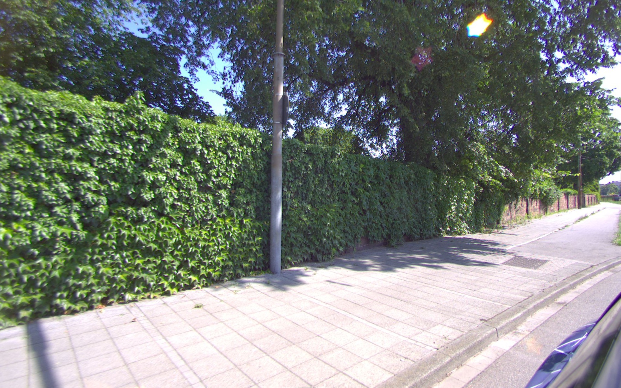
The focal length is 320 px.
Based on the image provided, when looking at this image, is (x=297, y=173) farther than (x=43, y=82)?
Yes

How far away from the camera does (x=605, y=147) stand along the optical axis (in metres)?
44.9

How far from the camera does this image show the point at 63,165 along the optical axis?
3608 millimetres

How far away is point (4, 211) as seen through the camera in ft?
10.6

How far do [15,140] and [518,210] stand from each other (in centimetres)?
2330

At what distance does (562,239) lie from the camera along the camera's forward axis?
34.4ft

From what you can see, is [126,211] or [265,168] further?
[265,168]

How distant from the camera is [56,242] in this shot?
357cm

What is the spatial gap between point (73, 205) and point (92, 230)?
13.3 inches

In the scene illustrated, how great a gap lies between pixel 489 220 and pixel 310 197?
11893mm

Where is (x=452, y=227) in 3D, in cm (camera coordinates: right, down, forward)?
(495, 120, 1092)

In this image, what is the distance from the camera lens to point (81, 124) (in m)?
3.66

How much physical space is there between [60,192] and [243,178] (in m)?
2.50

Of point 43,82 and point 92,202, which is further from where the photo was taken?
point 92,202

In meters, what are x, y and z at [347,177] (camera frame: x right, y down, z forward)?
(0.97, -0.30, 7.61)

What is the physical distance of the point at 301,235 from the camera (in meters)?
6.22

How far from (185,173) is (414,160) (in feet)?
25.6

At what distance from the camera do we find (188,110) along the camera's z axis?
456 cm

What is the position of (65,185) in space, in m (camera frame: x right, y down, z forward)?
(-2.72, -0.05, 3.63)

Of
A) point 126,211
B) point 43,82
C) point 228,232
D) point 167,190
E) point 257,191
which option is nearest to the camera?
point 43,82

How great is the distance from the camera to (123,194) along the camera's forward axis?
13.5ft

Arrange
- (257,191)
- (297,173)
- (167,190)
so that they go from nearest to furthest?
1. (167,190)
2. (257,191)
3. (297,173)

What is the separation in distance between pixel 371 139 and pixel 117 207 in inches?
694
